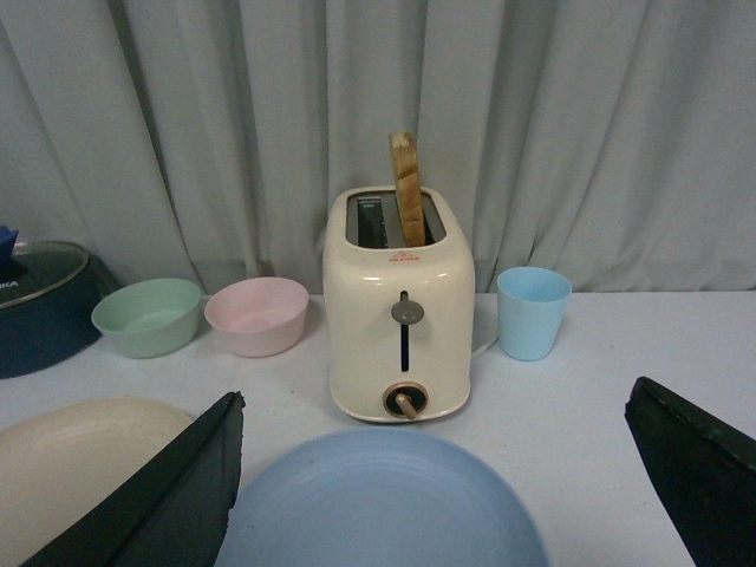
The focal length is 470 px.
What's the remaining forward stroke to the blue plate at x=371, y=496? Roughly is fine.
Approx. 16 centimetres.
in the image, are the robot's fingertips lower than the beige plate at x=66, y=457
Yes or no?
No.
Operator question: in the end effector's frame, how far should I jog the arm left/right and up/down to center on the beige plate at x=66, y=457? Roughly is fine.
28 centimetres left; 26 centimetres down.
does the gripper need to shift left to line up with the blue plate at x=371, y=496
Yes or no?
Yes.
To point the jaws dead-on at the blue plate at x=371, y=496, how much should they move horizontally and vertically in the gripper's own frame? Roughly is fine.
1 centimetre left; 25 centimetres down.
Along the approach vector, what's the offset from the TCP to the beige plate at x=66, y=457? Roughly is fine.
Approx. 20 centimetres.
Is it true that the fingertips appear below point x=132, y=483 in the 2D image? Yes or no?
No.
